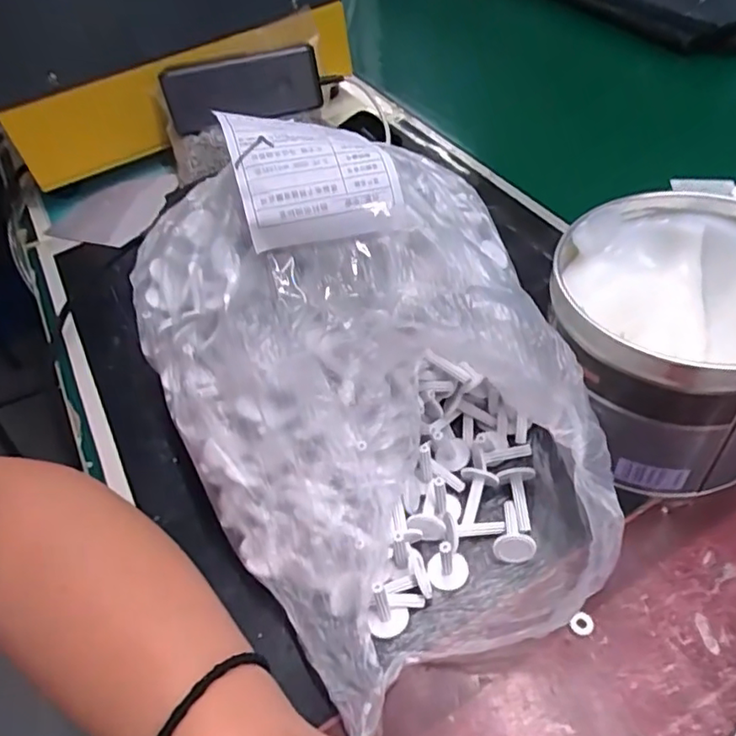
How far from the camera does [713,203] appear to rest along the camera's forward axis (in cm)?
30.9

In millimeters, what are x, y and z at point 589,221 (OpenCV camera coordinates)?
(118, -78, 316)

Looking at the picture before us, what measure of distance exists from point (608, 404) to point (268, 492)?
17.4 centimetres

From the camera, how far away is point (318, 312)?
0.955ft

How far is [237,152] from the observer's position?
28.2cm

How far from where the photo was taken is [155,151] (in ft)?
1.96

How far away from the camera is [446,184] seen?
0.36m

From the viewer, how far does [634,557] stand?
285mm

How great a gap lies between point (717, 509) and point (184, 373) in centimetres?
28.8

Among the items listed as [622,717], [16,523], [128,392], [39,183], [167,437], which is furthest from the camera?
[39,183]

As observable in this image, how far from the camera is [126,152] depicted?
1.946 feet

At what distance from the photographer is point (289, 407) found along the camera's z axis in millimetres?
316

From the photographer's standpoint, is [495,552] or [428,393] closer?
[495,552]

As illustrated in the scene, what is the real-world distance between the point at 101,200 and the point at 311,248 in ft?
1.27

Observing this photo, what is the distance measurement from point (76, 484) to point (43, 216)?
0.39 metres

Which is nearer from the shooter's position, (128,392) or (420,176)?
(420,176)

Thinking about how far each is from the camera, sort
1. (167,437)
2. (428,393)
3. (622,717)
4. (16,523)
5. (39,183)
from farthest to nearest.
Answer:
(39,183) > (167,437) > (428,393) > (16,523) > (622,717)

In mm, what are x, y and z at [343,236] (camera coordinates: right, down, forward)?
(-11, -62, 286)

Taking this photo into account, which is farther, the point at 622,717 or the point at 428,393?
the point at 428,393

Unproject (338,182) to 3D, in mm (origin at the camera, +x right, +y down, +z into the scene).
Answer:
(-13, -85, 280)

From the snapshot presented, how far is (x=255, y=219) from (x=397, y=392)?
0.11 m

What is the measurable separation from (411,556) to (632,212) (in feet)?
0.71

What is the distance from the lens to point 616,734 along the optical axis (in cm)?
23.8
